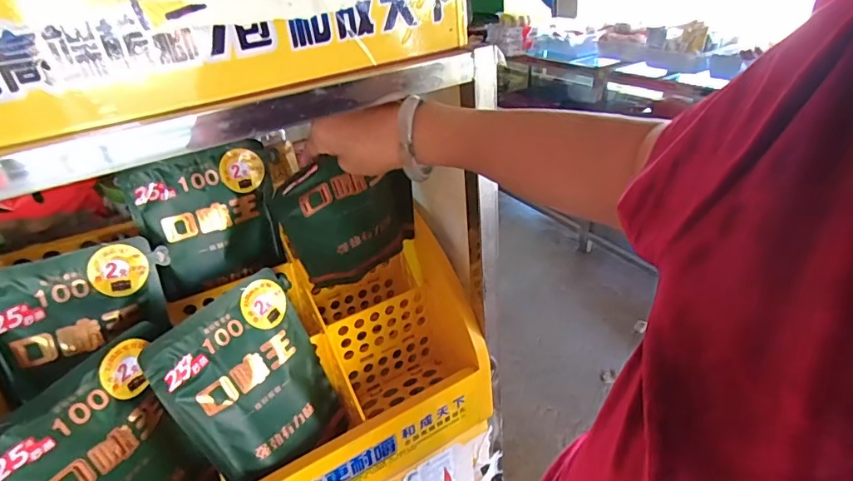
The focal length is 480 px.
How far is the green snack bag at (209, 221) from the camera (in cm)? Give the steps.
Opposite edges: (124, 205), (269, 154)
Actual span ≈ 18.9 cm
Apparent span = √((269 - 124)² + (205 - 154)²) = 154 px
Depth = focal length × actual span / apparent span = 480 × 18.9 / 154 = 58.9 cm
